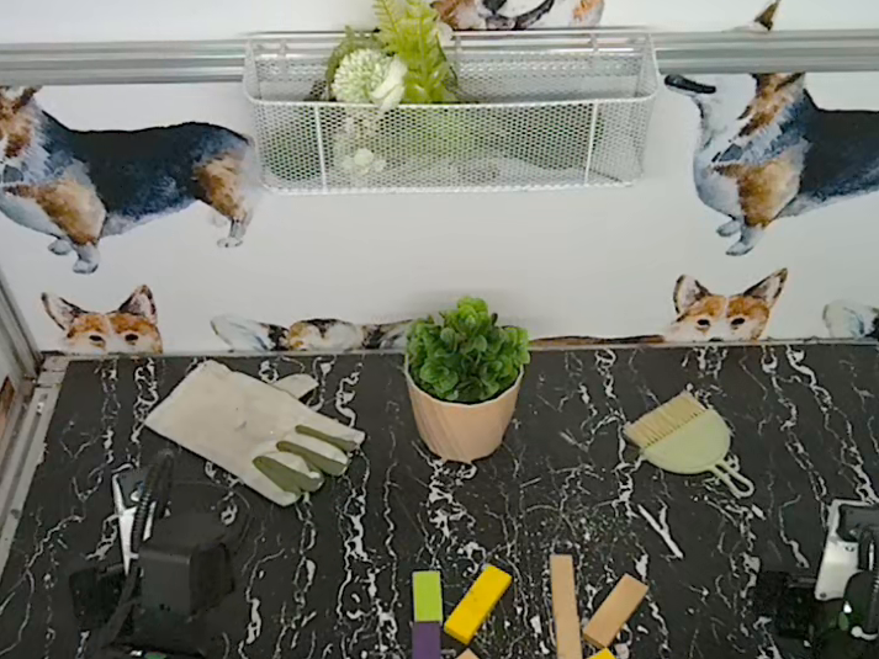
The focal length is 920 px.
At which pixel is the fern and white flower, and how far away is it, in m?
(400, 57), 0.834 m
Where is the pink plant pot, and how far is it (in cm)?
(467, 434), 106.3 cm
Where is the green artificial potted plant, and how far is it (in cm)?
(467, 352), 102.8 cm
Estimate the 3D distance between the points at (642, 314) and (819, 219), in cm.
24.6
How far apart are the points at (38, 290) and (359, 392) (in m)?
0.43
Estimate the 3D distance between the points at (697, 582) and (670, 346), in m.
0.38
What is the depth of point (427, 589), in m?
0.99
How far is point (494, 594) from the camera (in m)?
1.00
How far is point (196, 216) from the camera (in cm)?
110.9
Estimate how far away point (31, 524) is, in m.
1.07
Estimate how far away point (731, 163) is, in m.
1.07
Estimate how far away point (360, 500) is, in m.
1.09
